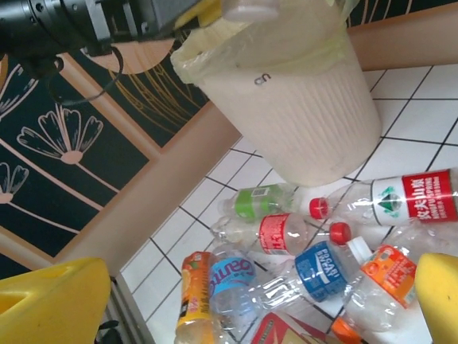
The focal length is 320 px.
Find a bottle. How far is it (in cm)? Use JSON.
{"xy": [456, 194], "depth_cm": 34.1}
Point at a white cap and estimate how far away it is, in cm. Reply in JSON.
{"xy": [358, 244], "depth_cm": 37.9}
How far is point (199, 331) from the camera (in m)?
0.418
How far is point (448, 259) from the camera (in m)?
0.082
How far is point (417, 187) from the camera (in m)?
0.367
